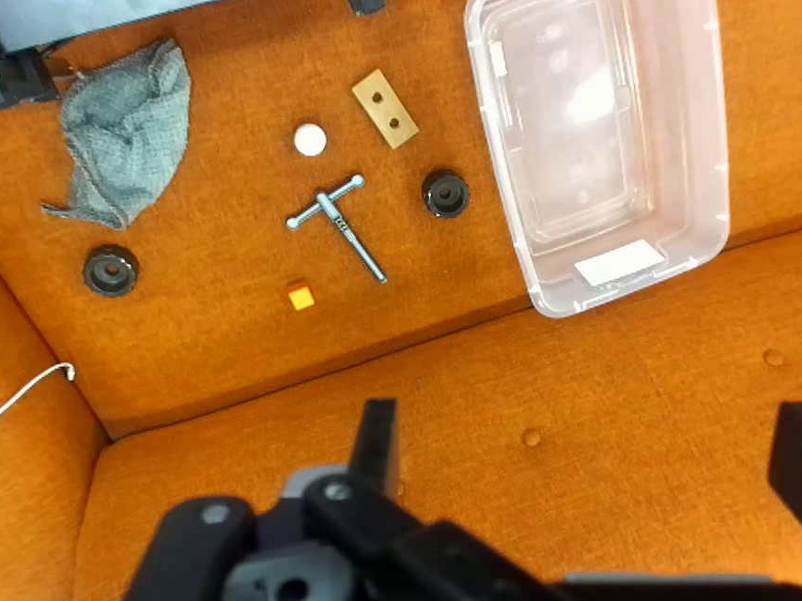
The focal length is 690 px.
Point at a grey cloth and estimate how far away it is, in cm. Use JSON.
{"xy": [127, 132], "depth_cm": 75.2}
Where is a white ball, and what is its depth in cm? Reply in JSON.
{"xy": [310, 140], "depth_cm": 80.3}
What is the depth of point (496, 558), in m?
0.092
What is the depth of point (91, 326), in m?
0.870
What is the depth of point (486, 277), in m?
0.963
